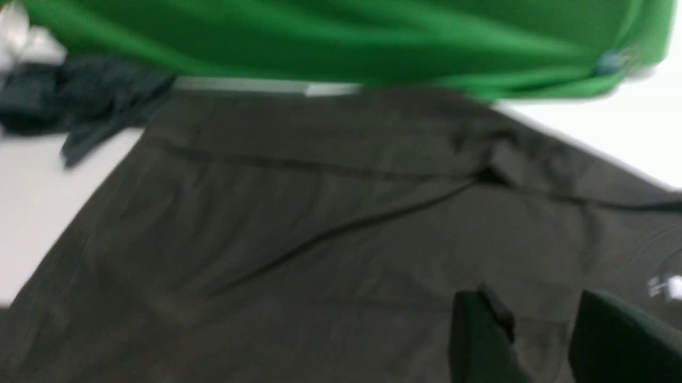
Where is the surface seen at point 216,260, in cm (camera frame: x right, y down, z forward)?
(-14.1, 6.3, 50.8)

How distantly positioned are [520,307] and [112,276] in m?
0.411

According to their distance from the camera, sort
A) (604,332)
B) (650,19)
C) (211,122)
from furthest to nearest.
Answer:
(211,122), (650,19), (604,332)

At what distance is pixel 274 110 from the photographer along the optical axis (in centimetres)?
66.9

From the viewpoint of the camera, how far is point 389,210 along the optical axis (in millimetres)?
517

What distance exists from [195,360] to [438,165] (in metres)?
0.326

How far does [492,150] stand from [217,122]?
0.370 meters

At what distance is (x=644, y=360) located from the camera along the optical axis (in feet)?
0.272

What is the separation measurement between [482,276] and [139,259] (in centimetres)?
35.9

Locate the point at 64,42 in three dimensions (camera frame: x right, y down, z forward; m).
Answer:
(-0.453, -0.250, 0.768)

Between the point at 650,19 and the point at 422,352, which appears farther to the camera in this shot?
the point at 650,19

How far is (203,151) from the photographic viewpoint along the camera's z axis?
24.91 inches

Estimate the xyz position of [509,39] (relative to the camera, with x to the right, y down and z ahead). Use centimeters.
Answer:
(18.9, -19.4, 58.2)

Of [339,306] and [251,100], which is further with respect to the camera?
[251,100]

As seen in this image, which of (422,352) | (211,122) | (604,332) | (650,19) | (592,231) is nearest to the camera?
(604,332)

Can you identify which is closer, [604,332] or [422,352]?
[604,332]

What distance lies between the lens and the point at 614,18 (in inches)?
20.98

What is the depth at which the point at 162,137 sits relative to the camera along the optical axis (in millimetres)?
665

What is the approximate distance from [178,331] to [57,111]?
42.8 centimetres

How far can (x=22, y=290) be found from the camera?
1.708 feet

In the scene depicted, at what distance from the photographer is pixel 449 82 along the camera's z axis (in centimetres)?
63.7

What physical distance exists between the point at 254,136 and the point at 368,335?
12.78 inches

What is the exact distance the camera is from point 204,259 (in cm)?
51.3
